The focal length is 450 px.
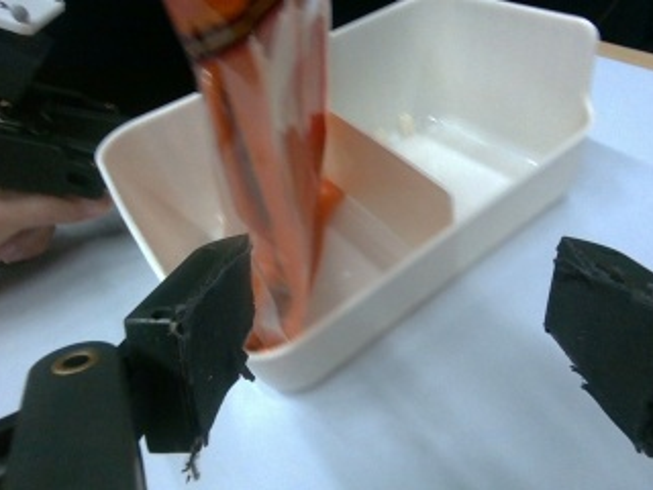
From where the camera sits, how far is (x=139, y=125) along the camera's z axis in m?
0.231

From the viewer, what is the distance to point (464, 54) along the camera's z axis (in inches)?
11.43

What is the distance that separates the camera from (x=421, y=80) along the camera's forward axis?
0.316 meters

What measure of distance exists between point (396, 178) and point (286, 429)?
13.2 cm

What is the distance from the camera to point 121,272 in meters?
0.295

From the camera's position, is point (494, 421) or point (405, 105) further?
point (405, 105)

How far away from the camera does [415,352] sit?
8.47 inches

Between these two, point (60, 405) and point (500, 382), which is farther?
point (500, 382)

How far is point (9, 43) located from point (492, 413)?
269 mm

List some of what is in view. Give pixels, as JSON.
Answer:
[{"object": "bag", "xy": [272, 154]}, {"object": "container", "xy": [494, 192]}]

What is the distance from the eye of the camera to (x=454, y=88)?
0.312 meters

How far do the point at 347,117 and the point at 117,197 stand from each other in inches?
6.25

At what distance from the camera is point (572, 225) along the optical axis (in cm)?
24.9

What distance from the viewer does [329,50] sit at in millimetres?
269

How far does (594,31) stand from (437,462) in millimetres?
218

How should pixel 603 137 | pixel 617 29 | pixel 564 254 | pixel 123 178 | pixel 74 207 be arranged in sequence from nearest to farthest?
1. pixel 564 254
2. pixel 123 178
3. pixel 74 207
4. pixel 603 137
5. pixel 617 29

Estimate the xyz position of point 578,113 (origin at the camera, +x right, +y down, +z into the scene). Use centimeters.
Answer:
(14.1, -7.4, 23.7)

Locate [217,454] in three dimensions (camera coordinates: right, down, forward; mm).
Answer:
(-48, 94, 202)
